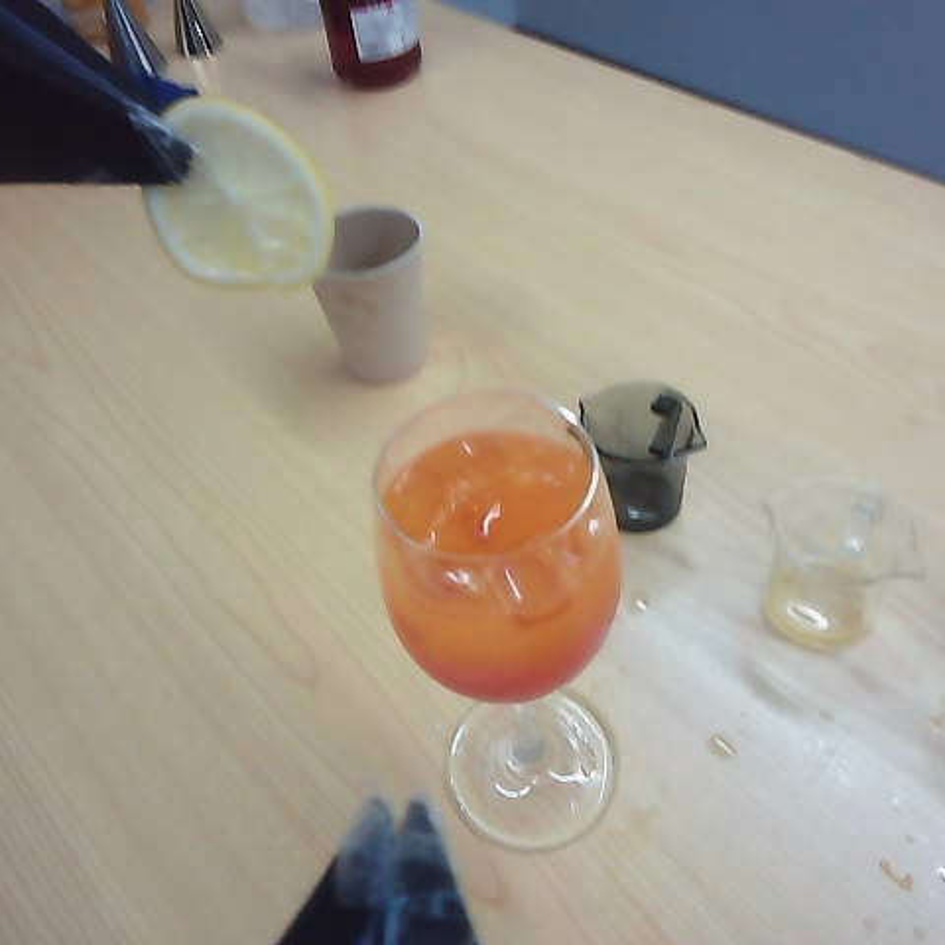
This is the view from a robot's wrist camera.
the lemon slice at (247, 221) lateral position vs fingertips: Left 5.5 centimeters
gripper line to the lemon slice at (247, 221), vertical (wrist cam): Up 1.6 centimeters
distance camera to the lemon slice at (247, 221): 22.9 centimeters
